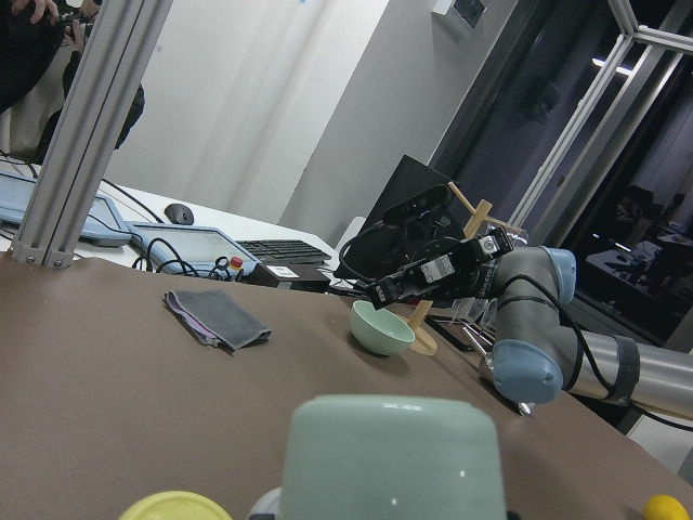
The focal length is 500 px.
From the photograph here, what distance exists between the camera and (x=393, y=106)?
9.011 feet

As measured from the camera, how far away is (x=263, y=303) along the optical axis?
0.90 meters

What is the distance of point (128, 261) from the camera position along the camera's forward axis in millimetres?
1003

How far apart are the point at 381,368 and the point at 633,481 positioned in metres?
0.58

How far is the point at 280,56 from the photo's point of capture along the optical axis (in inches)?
105.11

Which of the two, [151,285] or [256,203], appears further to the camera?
[256,203]

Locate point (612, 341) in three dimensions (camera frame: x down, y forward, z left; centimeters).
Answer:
(9.3, 59.5, -31.4)

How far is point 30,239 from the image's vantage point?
2.057 feet

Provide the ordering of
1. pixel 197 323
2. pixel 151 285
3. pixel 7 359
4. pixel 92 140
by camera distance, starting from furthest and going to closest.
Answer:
pixel 151 285 → pixel 197 323 → pixel 92 140 → pixel 7 359

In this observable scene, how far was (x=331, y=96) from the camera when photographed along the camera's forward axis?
2.51 metres

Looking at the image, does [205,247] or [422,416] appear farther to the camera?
[205,247]

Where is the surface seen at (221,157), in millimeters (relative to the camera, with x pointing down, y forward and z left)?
(-604, 2892, 721)

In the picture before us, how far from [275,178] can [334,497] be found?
264.3 centimetres

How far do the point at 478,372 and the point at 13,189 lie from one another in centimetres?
104.9

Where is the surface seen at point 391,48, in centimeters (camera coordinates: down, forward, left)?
(-107.2, 251.6, -22.2)

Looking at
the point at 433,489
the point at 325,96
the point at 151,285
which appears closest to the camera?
the point at 433,489

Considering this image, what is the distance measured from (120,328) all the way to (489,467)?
1.882 ft

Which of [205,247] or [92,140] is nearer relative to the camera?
[92,140]

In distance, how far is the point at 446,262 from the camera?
0.57m

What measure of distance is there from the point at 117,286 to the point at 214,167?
2.33 meters

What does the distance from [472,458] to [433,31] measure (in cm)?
284.8

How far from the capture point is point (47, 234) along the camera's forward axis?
636 mm

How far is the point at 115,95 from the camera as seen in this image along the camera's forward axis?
0.60m
